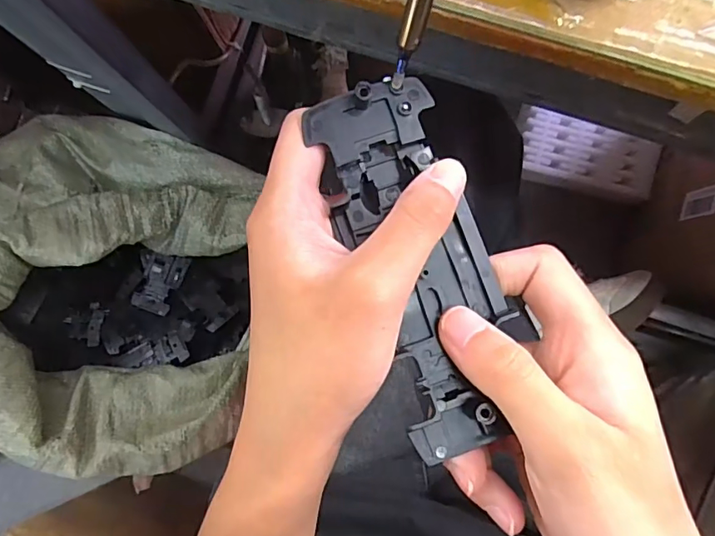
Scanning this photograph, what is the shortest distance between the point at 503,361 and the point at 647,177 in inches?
34.78

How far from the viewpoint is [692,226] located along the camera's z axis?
2.576 ft

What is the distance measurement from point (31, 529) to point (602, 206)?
978mm

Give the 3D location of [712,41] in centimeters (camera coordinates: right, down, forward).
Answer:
(12.0, -7.7, 18.1)

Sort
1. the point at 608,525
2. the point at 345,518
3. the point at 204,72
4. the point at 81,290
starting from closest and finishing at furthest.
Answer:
1. the point at 608,525
2. the point at 345,518
3. the point at 81,290
4. the point at 204,72

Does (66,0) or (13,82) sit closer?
(66,0)

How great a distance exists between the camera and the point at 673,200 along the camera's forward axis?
0.822 metres

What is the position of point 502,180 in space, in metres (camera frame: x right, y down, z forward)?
(0.119, -0.073, 0.430)

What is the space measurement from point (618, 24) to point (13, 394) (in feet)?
1.824

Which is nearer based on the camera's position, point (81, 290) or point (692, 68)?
point (692, 68)

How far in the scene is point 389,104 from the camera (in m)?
0.178

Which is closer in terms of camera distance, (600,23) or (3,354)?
(600,23)

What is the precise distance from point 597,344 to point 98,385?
0.522 metres

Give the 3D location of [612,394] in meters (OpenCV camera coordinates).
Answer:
(0.075, 0.037, 0.155)

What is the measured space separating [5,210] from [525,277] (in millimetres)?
578

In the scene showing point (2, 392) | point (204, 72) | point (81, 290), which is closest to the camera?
point (2, 392)

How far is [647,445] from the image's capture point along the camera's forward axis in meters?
0.150

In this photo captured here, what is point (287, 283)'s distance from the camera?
158 millimetres

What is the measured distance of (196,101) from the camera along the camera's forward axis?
794mm

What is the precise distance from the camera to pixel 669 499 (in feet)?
0.487

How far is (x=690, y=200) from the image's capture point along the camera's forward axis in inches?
31.05

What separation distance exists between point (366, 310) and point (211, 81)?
0.745 metres

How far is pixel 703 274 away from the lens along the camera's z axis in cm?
77.0
